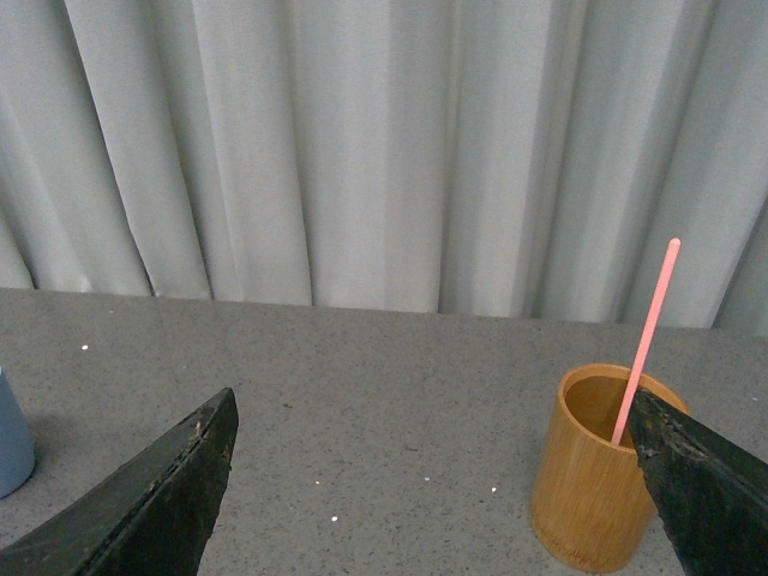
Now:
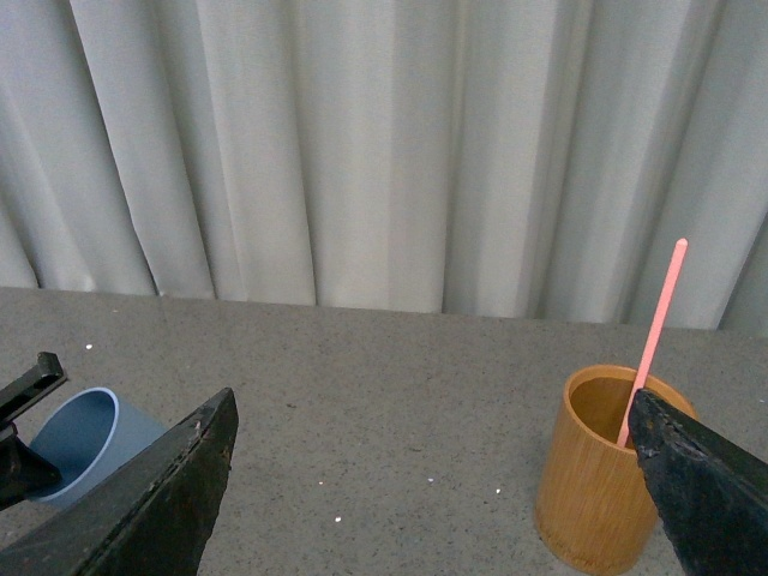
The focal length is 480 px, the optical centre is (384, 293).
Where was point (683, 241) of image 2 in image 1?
[676, 241]
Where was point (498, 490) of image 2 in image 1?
[494, 488]
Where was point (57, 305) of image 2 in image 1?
[52, 306]
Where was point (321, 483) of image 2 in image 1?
[317, 482]
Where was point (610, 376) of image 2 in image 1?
[604, 374]
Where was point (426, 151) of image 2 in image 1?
[422, 152]
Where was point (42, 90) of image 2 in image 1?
[37, 91]
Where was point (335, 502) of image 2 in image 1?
[331, 501]
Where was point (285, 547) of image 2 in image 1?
[281, 547]
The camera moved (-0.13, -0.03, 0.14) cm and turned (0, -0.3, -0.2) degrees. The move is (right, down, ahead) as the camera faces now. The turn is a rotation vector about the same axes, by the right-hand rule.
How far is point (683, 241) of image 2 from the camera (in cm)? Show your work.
Match in image 1: (676, 241)
Lens distortion: small
Without the rotation = (676, 241) rotated by (0, 0.3, 0.2) degrees = (680, 242)
Disparity in x = 680 - 683 = -3 px, too small to triangulate
Depth ~ 31.8 cm
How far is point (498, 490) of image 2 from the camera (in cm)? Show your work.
Match in image 1: (494, 488)
Lens distortion: small
Without the rotation = (494, 488) rotated by (0, 0.3, 0.2) degrees = (496, 489)
Disparity in x = 496 - 498 = -2 px, too small to triangulate
Depth ~ 40.2 cm
